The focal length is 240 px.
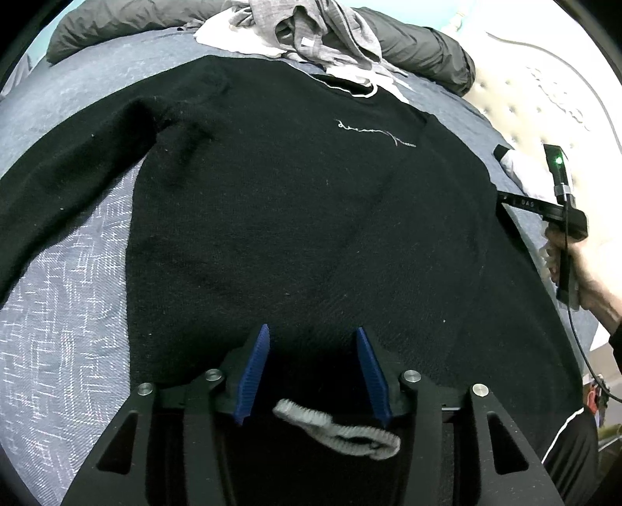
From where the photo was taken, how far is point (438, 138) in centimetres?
28.0

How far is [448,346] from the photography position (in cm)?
13.4

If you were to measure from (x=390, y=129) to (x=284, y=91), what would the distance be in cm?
13.7

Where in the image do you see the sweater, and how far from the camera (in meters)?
(295, 217), 0.141 meters

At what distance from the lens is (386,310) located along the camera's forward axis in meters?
0.131

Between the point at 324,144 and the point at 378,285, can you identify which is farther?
the point at 324,144

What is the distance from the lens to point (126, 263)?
9.7 centimetres

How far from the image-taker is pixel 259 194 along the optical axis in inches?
5.54

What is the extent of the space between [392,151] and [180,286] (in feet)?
0.774

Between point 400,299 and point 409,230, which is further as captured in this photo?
point 409,230

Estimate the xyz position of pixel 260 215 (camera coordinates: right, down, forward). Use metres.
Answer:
(-0.030, -0.029, 0.134)

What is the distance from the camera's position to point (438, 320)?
0.452 ft

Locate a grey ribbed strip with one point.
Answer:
(338, 428)

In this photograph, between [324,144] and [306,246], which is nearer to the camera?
[306,246]

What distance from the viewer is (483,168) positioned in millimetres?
280

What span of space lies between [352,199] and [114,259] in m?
0.161

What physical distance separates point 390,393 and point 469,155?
372 mm

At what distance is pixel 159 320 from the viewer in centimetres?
9.2

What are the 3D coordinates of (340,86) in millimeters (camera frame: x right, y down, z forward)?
(42, -260, 275)
